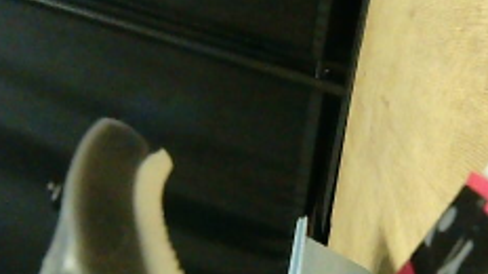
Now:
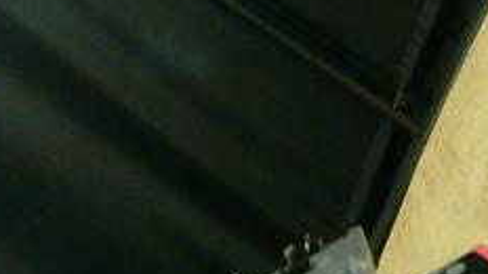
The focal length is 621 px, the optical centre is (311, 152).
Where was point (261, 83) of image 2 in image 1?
[192, 76]
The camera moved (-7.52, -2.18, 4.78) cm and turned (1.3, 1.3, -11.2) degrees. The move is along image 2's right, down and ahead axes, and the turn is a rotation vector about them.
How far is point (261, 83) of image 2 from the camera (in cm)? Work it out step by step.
Same point in image 1: (192, 76)
Lens distortion: small
Without the rotation = (192, 76) rotated by (-1.3, -1.3, 11.2) degrees = (194, 67)
Disparity in x = 194 - 261 = -67 px
Pixels from centre = 194 - 311 = -117 px
Depth = (focal length · move right - pixels from centre · move ahead) / disparity = (621 · (-7.52) - (-117) · 4.78) / (-67) = (-4669.92 - (-559.26)) / (-67) = -4110.66 / (-67) = 61.4 cm
